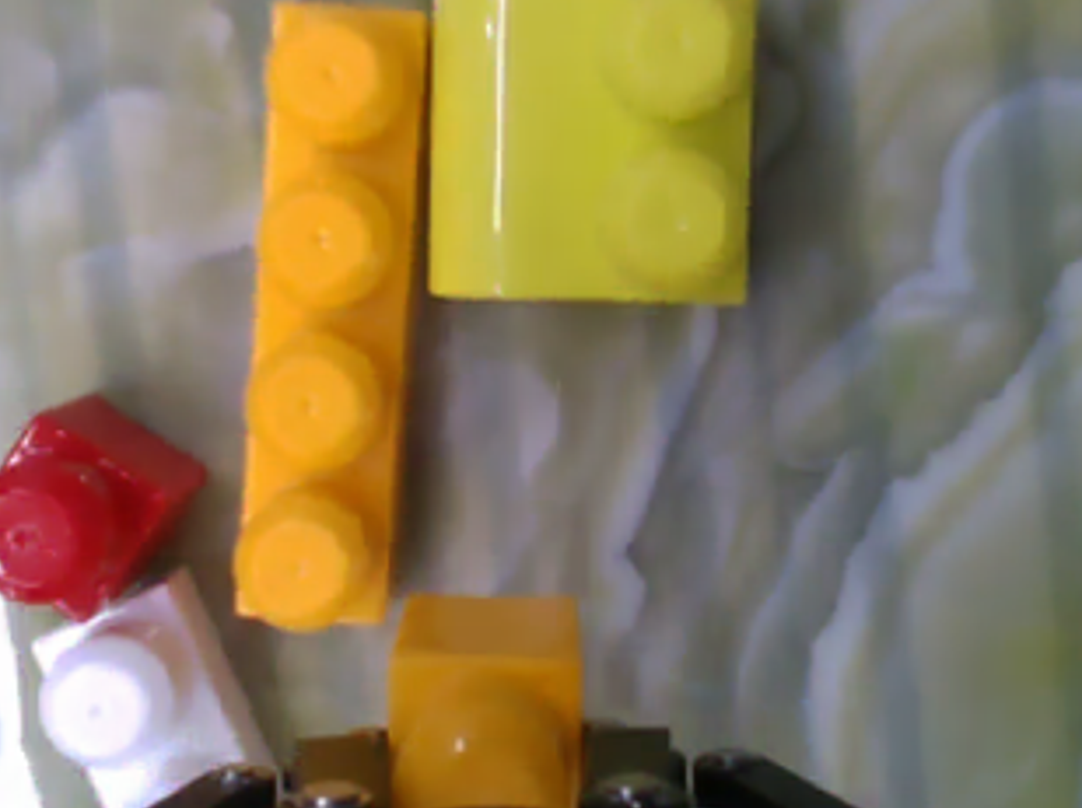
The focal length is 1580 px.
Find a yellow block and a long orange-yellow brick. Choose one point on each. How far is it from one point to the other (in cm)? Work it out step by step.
Yellow block: at (593, 138), depth ~ 29.7 cm
Long orange-yellow brick: at (323, 316), depth ~ 31.2 cm
Gap in the image plane ~ 6.2 cm
Depth gap = 31.2 - 29.7 = 1.5 cm
Straight-line distance = sqrt(gap in the image plane**2 + depth gap**2) = sqrt(6.2**2 + 1.5**2) = 6.4 cm
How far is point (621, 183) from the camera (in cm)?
28.5
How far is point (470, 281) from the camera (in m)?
0.308
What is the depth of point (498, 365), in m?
0.339
